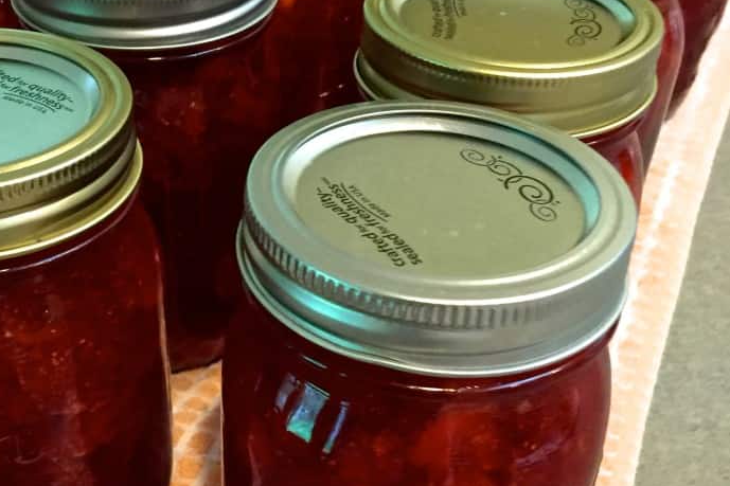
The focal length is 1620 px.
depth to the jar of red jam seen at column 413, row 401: 309 millimetres
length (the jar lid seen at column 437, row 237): 75 millimetres
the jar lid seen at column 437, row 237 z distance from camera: 312 millimetres
